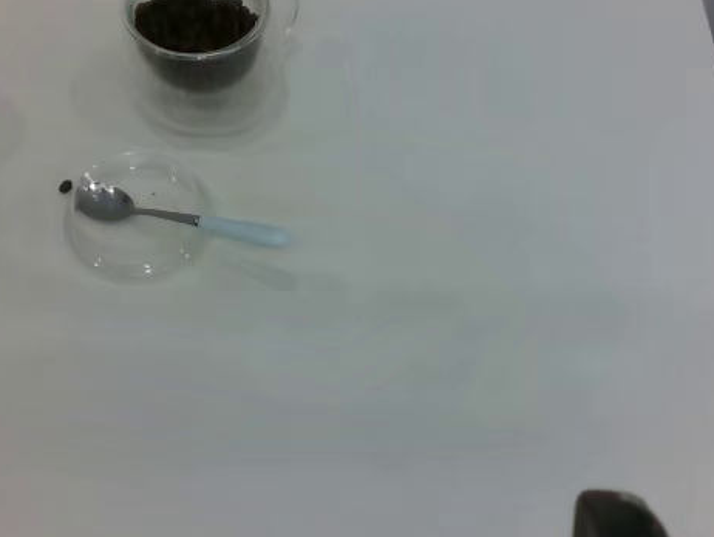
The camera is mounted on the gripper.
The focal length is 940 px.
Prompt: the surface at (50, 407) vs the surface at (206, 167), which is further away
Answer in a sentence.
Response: Between the surface at (50, 407) and the surface at (206, 167), the object deeper in the scene is the surface at (206, 167).

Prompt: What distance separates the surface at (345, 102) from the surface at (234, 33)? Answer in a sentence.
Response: The surface at (345, 102) and the surface at (234, 33) sit about 3.6 in from each other.

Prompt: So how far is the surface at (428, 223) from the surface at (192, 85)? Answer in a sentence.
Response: The surface at (428, 223) and the surface at (192, 85) are 6.6 in apart.

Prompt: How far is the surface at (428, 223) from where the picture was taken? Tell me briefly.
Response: The surface at (428, 223) is at a depth of 22.8 in.

